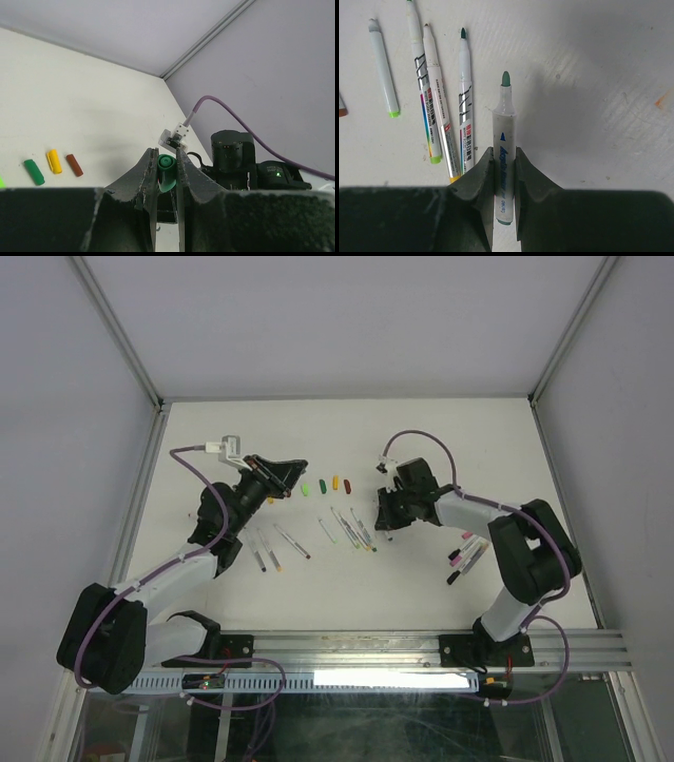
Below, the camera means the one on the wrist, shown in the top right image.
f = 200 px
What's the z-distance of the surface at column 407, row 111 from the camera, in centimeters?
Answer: 18.5 cm.
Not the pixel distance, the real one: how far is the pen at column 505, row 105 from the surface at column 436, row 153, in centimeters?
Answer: 9.7 cm.
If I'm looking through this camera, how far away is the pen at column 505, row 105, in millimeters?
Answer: 110 mm.
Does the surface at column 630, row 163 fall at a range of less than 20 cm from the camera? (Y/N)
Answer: Y.
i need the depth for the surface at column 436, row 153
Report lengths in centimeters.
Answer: 17.7 cm.
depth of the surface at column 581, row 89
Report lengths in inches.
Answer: 5.0 in.
